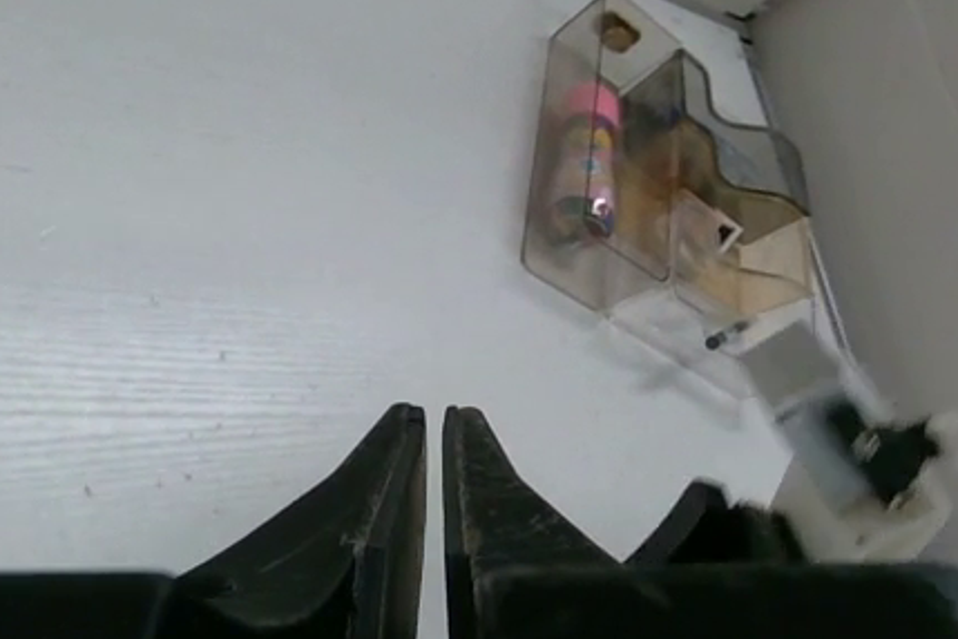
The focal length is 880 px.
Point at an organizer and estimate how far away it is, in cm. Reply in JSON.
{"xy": [668, 211], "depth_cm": 61.0}
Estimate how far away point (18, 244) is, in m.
0.379
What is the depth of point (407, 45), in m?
0.584
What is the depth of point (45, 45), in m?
0.419
